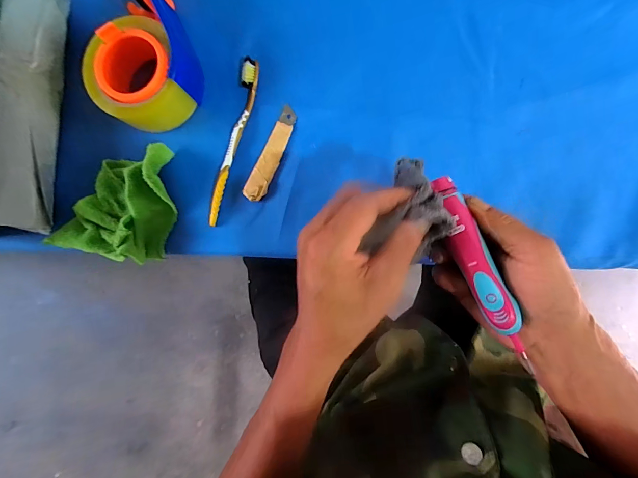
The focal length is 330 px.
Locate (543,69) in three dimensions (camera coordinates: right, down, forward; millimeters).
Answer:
(237, -179, 335)

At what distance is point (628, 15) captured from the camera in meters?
0.33

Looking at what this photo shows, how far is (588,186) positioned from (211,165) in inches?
15.87

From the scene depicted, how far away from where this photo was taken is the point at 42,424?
110.0 cm

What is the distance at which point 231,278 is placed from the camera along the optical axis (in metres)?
0.98

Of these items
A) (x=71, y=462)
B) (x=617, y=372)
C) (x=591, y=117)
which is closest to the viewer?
(x=617, y=372)

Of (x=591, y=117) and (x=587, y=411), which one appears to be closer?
(x=587, y=411)

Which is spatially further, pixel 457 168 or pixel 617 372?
pixel 457 168

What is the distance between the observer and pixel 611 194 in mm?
323

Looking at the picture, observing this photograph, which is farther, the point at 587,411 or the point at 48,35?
the point at 48,35

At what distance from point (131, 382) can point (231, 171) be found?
3.254 ft

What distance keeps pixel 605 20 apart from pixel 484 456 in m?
0.44

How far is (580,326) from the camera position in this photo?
0.23m

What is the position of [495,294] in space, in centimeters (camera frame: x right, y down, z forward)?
(13.0, 4.1, 23.6)

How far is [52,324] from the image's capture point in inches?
43.85

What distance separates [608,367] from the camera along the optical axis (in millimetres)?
232

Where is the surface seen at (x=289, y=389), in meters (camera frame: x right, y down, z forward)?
(-0.022, 0.114, 0.248)

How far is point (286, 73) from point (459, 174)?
8.68 inches

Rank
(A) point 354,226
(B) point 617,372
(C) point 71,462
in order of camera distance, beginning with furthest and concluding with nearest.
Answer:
(C) point 71,462 > (B) point 617,372 > (A) point 354,226

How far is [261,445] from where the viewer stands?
0.25m

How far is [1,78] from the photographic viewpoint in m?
0.34

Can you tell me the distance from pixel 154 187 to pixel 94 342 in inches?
39.76

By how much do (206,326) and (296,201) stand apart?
2.589 ft
